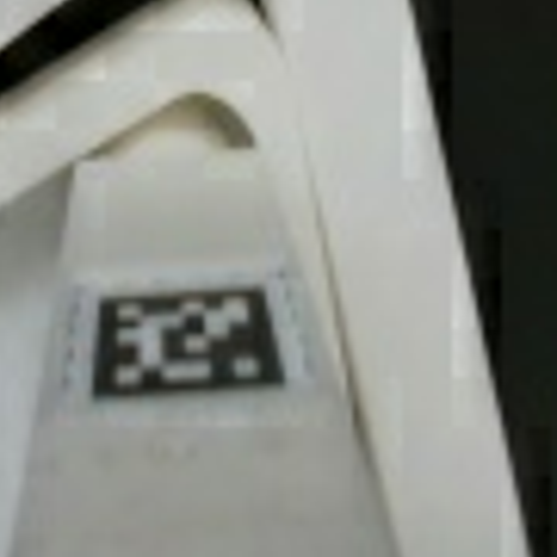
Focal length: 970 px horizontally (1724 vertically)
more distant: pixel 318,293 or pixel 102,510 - Pixel 318,293.
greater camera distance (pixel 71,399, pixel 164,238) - Pixel 164,238.
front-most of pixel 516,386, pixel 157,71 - Pixel 157,71.
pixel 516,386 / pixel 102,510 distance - 134 millimeters.
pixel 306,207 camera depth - 165 millimeters.
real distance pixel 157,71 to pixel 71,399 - 66 millimeters.
